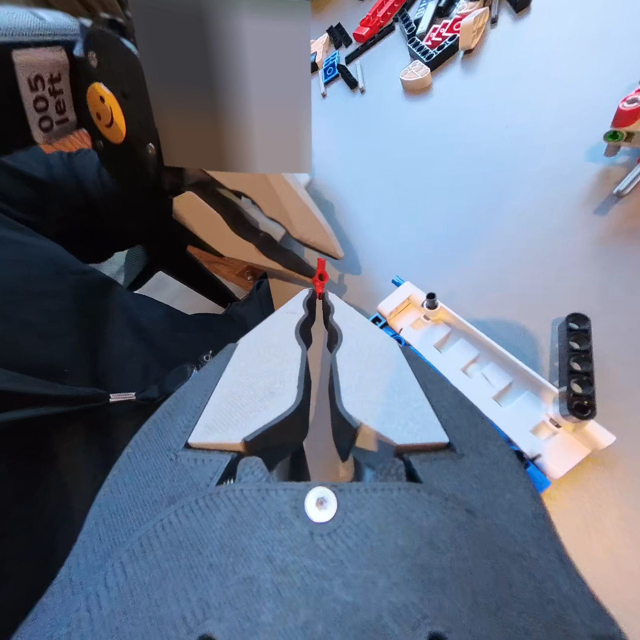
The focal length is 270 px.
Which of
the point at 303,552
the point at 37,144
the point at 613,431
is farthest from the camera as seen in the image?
the point at 37,144

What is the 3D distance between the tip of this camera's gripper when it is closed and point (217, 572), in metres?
0.124

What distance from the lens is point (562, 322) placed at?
0.112 meters

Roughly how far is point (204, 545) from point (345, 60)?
1.172 feet

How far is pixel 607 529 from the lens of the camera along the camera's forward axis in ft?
0.297

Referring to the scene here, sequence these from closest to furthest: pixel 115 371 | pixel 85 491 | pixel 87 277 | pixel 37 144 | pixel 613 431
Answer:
pixel 613 431 < pixel 37 144 < pixel 85 491 < pixel 115 371 < pixel 87 277

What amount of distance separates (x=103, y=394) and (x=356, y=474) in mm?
188

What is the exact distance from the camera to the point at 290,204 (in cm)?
13.4

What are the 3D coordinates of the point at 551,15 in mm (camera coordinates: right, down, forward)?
(138, -182, 160)

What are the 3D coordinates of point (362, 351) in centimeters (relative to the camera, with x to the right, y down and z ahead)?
(1.5, 1.1, 9.3)

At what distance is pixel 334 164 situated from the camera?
22.6cm

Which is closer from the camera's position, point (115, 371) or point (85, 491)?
point (85, 491)

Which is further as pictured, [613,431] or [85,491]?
[85,491]

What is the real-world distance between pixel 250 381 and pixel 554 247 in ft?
0.477

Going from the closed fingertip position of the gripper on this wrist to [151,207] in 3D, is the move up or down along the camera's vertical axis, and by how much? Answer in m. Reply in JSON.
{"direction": "up", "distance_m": 0.057}

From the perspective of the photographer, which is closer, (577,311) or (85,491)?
(577,311)

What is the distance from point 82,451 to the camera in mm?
180

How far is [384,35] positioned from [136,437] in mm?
345

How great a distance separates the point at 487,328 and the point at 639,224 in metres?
0.069

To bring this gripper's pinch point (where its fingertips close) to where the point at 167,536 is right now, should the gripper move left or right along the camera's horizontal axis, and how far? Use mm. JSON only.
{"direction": "left", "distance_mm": 25}

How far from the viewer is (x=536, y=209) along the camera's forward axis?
132mm

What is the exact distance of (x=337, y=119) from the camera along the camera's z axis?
0.242m

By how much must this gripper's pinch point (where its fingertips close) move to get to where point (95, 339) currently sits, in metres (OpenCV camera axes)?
(-0.179, 0.030, 0.061)

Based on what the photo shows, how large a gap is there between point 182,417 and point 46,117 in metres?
0.167

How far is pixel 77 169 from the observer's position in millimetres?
272

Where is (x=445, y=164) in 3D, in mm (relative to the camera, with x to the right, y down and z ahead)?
(79, -98, 168)

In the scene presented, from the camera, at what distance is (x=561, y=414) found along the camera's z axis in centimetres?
9.7
